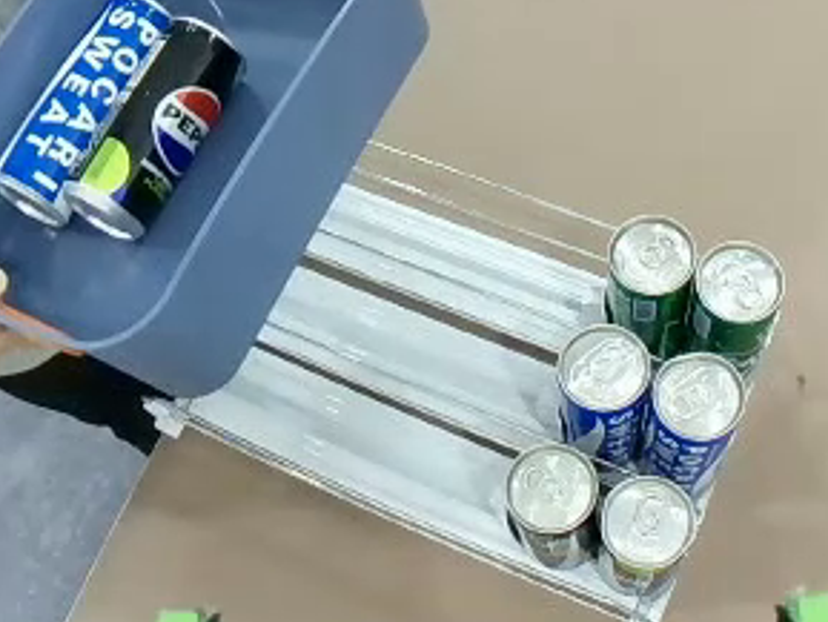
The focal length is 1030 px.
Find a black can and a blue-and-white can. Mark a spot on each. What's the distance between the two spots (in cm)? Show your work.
Black can: pixel (176, 104), depth ≈ 51.4 cm
Blue-and-white can: pixel (50, 150), depth ≈ 50.5 cm
Difference in the image plane ≈ 7.2 cm
Depth difference = 51.4 − 50.5 = 0.9 cm
Total distance = √(difference in the image plane² + depth difference²) = √(7.2² + 0.9²) = 7.3 cm
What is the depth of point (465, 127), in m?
0.813
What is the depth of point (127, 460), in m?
1.659
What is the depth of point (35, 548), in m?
1.597
